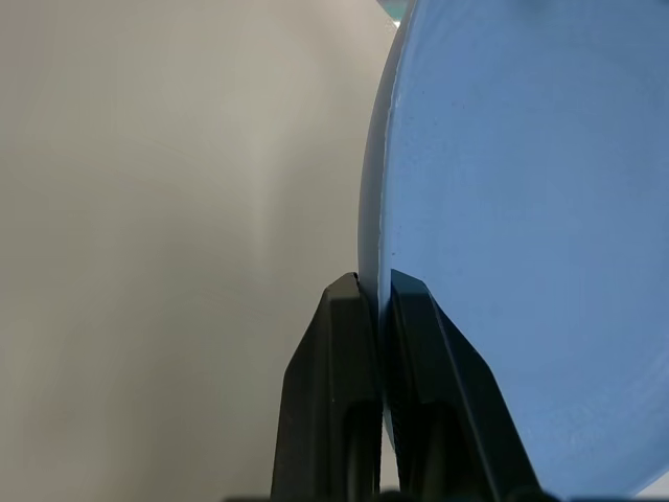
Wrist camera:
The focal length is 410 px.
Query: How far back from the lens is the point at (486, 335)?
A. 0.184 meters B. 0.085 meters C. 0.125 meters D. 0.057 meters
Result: C
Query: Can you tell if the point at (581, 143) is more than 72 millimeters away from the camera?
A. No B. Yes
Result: B
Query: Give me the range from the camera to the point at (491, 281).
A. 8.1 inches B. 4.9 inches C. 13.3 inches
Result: B
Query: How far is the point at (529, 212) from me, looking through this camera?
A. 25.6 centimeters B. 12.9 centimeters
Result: B
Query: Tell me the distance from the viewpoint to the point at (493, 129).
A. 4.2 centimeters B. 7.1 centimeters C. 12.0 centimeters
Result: C
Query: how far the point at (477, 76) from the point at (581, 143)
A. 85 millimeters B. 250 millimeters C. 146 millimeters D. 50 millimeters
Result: D
